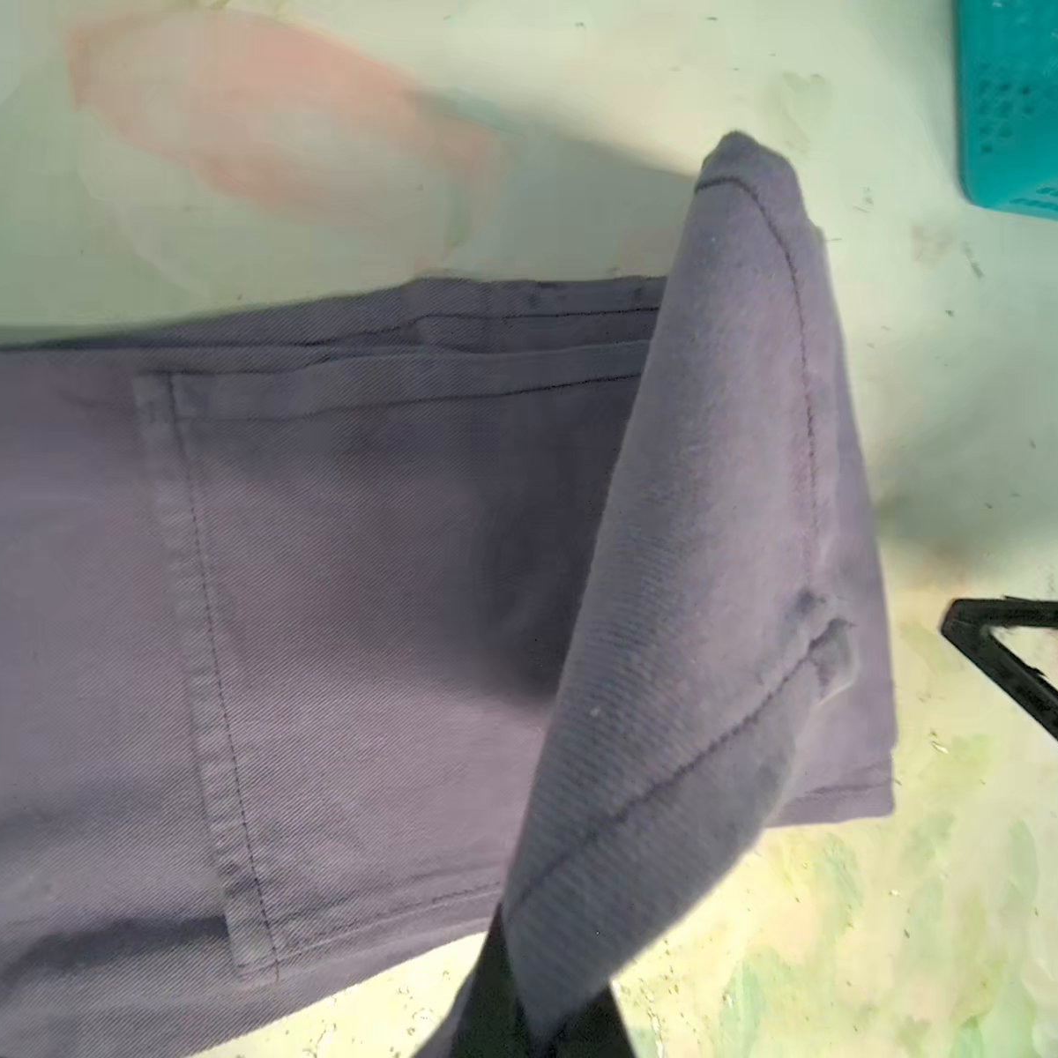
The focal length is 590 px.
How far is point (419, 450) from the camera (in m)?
0.256
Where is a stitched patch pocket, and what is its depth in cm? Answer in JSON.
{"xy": [383, 494], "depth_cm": 25.2}
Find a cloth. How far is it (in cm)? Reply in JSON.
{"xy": [165, 614], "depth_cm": 23.0}
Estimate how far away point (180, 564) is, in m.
0.232
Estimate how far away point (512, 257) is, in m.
0.268
